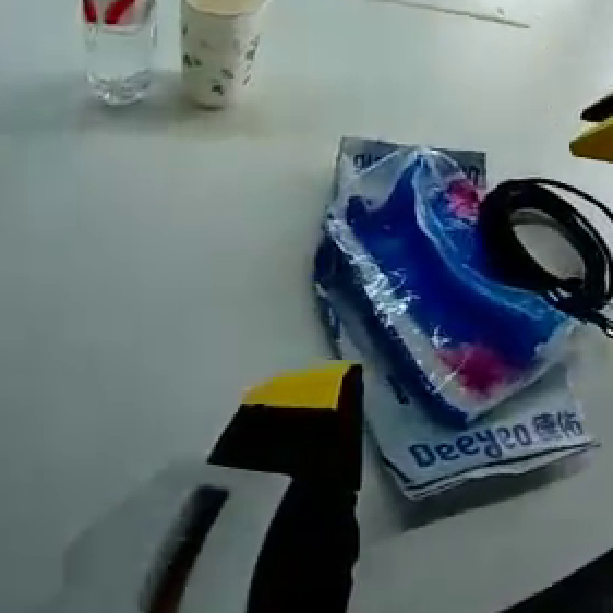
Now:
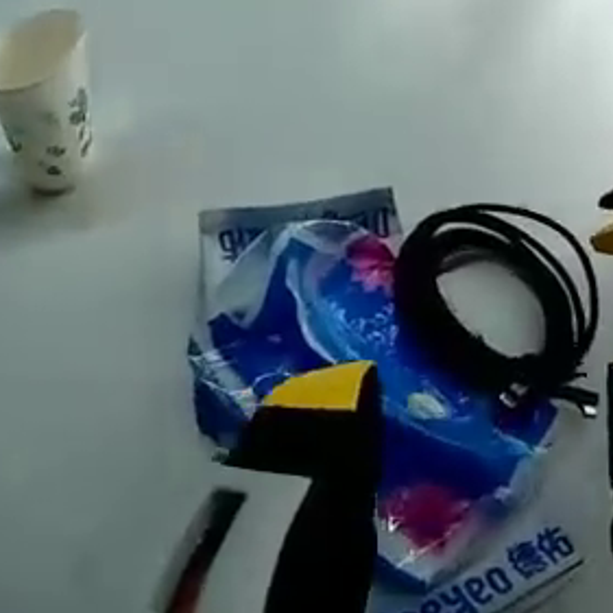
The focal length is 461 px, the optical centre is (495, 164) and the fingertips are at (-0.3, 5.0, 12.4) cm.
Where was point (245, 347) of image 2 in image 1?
[365, 228]
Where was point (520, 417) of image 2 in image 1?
[560, 308]
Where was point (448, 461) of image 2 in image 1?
[503, 320]
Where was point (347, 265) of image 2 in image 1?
[446, 197]
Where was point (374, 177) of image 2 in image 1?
[473, 144]
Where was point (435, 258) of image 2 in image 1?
[506, 211]
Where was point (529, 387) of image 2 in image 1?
[569, 295]
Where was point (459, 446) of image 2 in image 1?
[514, 308]
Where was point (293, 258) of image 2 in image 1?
[419, 168]
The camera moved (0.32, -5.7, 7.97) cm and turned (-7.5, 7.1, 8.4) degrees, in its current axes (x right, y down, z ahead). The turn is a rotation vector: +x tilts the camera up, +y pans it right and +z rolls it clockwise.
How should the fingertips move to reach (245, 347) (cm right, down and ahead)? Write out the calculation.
In image 1: (365, 228)
Lens distortion: too large to triangulate
Depth by eye ≈ 14.5 cm
Right of the camera ≈ -9.4 cm
Down from the camera ≈ 6.9 cm
Offset = (right, down, depth) - fingertips = (-9.4, 6.9, 14.5) - (-0.3, 5.0, 12.4) = (-9.1, 1.9, 2.1) cm
Would closing now pinch that exact spot? no
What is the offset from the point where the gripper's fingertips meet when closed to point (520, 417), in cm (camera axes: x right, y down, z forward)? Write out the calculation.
In image 1: (560, 308)
Lens distortion: too large to triangulate
Depth by eye ≈ 17.1 cm
Right of the camera ≈ 1.0 cm
Down from the camera ≈ 10.5 cm
Offset = (right, down, depth) - fingertips = (1.0, 10.5, 17.1) - (-0.3, 5.0, 12.4) = (1.3, 5.5, 4.7) cm
Would closing now pinch that exact spot? no
